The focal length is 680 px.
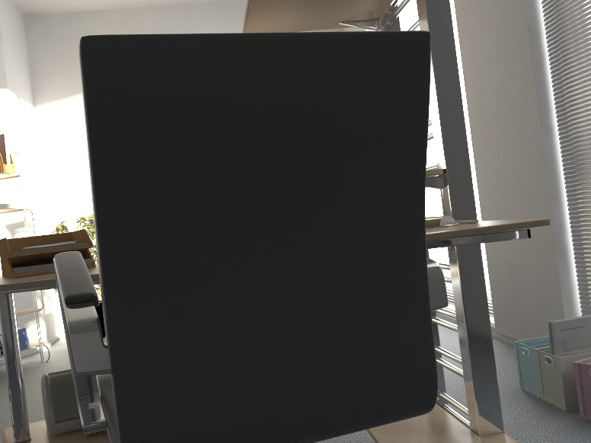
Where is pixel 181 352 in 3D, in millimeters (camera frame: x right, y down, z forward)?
(-153, 176, 913)

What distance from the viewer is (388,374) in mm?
1026

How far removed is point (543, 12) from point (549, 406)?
5.64ft

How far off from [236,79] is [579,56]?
236 cm

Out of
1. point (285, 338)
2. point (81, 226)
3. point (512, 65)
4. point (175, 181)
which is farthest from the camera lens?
point (81, 226)

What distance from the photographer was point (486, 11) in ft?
11.3

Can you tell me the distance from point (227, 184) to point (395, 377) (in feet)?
1.30

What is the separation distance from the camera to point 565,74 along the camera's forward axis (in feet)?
9.56

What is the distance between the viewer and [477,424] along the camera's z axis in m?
1.89

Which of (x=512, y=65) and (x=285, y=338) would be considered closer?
(x=285, y=338)

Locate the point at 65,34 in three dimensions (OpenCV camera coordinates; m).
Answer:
(-2.14, -1.74, 6.29)

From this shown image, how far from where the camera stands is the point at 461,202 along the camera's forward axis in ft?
6.18

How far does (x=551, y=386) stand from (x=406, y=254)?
176cm

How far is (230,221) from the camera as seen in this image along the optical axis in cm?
92

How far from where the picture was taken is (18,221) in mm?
5402

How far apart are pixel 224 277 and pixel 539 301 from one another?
268 cm

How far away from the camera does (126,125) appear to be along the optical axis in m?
0.83

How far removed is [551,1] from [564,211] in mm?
938

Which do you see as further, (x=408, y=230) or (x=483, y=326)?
(x=483, y=326)

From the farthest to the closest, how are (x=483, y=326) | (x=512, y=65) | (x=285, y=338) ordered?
(x=512, y=65) > (x=483, y=326) > (x=285, y=338)

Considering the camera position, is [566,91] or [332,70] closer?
[332,70]

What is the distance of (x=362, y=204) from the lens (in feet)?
3.25

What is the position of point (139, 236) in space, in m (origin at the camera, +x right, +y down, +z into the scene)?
(-0.20, 0.02, 0.88)
